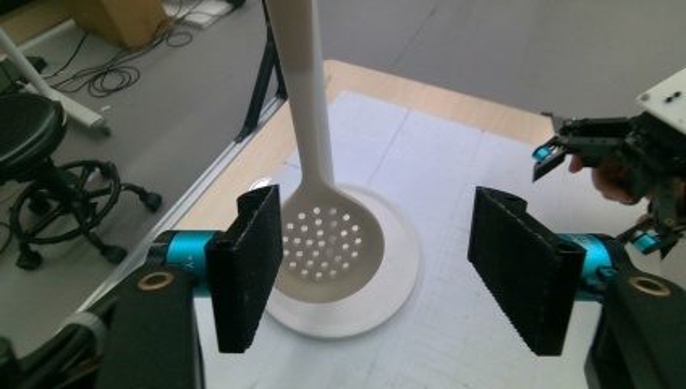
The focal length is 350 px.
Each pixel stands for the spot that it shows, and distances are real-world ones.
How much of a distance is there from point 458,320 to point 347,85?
0.457 m

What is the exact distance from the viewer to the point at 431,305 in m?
0.399

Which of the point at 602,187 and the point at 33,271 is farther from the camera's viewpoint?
the point at 33,271

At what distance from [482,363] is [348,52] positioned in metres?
1.714

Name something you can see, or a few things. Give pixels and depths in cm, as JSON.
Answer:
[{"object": "spoon bowl", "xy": [327, 243], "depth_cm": 27.5}]

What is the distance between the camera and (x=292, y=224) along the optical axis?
265 mm

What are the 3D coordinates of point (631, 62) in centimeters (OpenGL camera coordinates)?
(143.6, 65.9, -173.5)

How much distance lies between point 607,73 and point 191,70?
2.039m

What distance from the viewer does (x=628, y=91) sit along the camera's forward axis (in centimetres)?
160.1

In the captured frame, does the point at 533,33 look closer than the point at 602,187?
No

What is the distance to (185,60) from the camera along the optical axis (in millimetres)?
1804

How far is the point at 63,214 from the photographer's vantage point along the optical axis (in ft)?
3.724

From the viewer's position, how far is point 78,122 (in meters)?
1.529

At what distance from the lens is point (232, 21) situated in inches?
79.96

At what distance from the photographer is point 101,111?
1580 millimetres

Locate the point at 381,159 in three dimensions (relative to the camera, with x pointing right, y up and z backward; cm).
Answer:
(5.7, 5.3, -53.1)

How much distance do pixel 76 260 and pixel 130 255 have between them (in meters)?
0.175

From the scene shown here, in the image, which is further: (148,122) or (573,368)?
(148,122)
